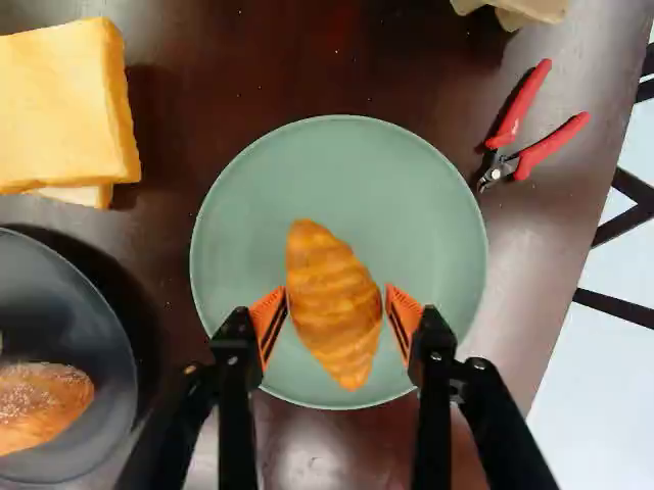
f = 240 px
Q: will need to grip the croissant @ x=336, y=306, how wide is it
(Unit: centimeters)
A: ~6.3 cm
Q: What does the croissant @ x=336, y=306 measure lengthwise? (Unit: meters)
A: ~0.109 m
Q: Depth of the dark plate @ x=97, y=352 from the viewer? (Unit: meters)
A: ~0.223 m
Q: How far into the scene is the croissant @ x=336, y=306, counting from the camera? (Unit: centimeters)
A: ~15.6 cm
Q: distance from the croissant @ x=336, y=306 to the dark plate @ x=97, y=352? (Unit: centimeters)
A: ~24.2 cm
